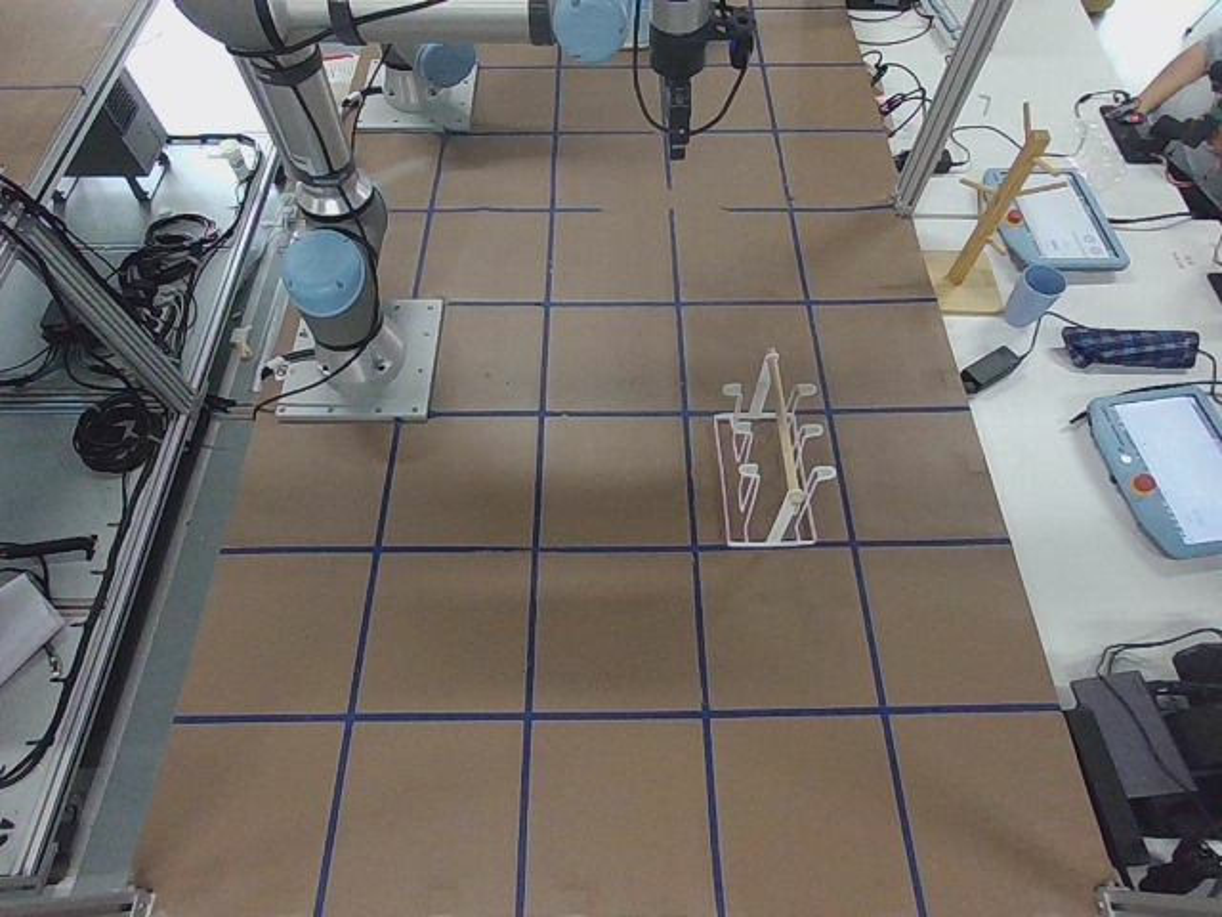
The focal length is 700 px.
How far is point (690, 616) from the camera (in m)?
1.010
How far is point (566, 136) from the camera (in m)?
1.529
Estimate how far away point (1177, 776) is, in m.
0.883
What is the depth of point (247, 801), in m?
0.894
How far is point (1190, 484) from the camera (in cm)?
116.6
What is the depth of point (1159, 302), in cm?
139.1
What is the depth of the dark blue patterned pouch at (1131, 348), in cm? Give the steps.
Edge pixels: (1067, 347), (1195, 350)
True size ≈ 23.2 cm
Size in the image = sqrt((1195 - 1067)^2 + (350 - 347)^2) = 128 px
Distance = focal length * true size / size in the image = 700 * 23.2 / 128 = 126.9 cm
